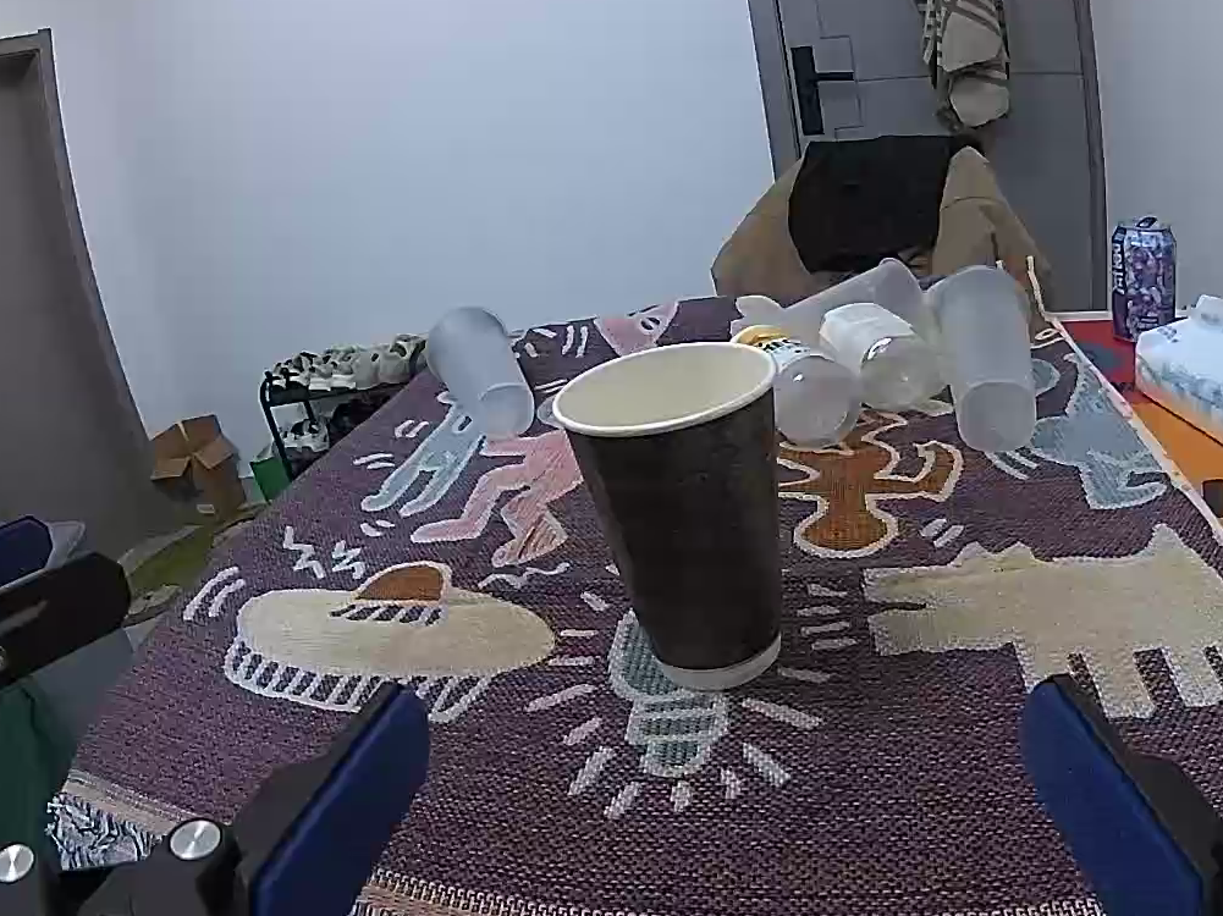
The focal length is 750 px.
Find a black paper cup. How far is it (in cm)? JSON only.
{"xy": [671, 431], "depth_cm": 25.7}
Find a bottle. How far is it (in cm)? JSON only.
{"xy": [814, 387], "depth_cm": 51.0}
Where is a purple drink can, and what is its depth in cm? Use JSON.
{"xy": [1139, 249], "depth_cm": 59.4}
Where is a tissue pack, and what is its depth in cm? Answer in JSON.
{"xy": [1221, 371], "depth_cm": 43.9}
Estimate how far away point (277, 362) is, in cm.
226.0
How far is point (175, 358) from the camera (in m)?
2.287
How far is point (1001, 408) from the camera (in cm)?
46.8
